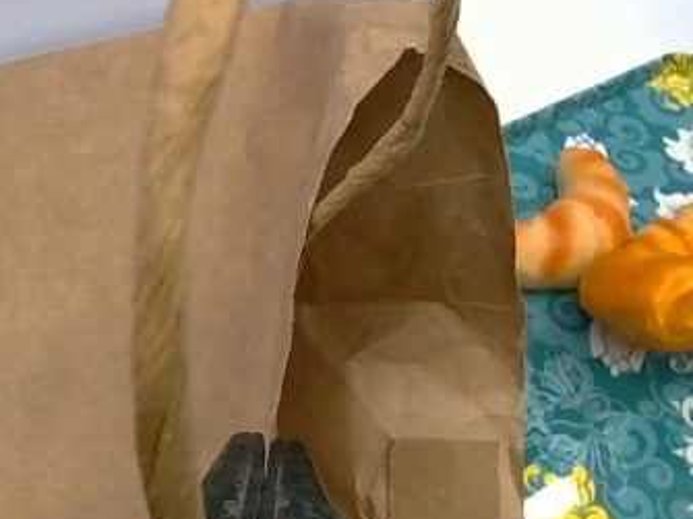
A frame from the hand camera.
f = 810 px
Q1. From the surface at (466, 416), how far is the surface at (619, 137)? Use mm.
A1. 343 mm

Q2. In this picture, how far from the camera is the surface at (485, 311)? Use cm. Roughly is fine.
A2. 29 cm

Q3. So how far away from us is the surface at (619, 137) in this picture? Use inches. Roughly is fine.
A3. 22 in

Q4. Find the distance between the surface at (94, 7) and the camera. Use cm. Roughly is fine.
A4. 52 cm

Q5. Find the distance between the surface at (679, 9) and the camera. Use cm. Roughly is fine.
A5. 68 cm

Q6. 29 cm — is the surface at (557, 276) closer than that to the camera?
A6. no

